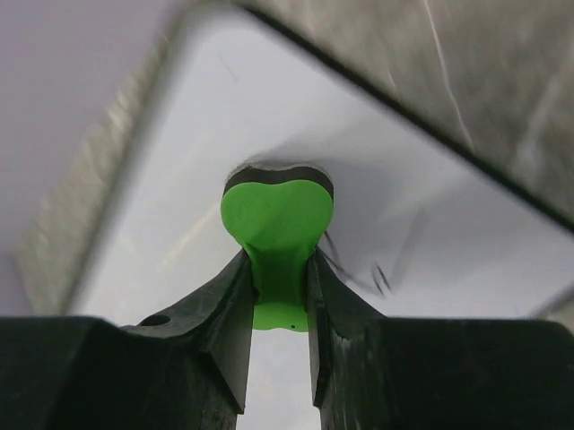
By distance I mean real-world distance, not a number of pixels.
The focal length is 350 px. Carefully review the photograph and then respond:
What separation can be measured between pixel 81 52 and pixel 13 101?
3.60 inches

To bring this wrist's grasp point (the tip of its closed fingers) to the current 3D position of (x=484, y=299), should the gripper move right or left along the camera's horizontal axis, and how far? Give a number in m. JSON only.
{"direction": "right", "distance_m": 0.103}

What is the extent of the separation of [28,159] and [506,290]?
0.531m

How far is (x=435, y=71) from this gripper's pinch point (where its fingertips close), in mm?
150

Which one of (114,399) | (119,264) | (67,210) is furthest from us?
(67,210)

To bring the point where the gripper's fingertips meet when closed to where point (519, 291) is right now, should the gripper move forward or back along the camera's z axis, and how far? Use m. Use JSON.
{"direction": "forward", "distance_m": 0.028}

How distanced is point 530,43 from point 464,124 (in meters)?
0.050

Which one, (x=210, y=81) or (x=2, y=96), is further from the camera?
(x=2, y=96)

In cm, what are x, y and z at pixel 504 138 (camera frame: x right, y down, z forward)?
(11.7, -4.2, 19.4)

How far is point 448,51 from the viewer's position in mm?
204

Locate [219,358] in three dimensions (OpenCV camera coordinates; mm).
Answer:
(-17, 32, 78)

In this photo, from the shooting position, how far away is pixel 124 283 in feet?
1.407

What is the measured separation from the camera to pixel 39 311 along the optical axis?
1.946ft

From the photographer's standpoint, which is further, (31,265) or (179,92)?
(31,265)

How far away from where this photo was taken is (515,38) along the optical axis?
0.186m

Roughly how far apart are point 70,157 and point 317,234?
468 mm

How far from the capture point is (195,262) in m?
0.348

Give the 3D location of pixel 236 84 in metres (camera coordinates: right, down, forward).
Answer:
(-0.048, -0.107, 0.293)

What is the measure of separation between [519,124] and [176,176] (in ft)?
0.946

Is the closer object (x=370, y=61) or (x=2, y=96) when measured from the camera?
(x=370, y=61)

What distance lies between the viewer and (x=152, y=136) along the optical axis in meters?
0.362

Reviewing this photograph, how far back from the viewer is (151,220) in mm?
382

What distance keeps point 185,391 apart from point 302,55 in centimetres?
24.5

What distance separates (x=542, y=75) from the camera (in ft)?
0.596

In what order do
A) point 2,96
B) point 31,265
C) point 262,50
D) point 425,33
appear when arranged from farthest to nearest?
point 31,265 > point 2,96 > point 262,50 > point 425,33

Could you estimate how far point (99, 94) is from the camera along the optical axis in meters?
0.394

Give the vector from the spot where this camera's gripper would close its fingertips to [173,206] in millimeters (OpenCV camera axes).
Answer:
(-117, -25, 208)
